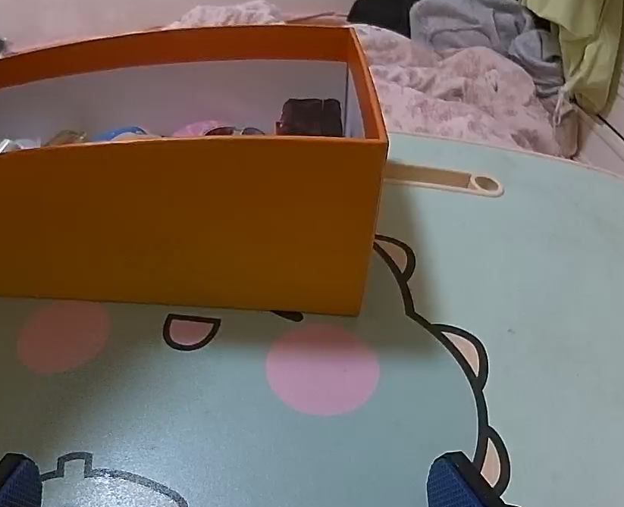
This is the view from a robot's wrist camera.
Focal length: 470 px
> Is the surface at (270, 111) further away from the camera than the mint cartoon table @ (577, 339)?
yes
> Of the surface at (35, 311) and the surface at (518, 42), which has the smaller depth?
the surface at (35, 311)
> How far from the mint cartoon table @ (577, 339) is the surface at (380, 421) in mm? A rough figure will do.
91 millimetres
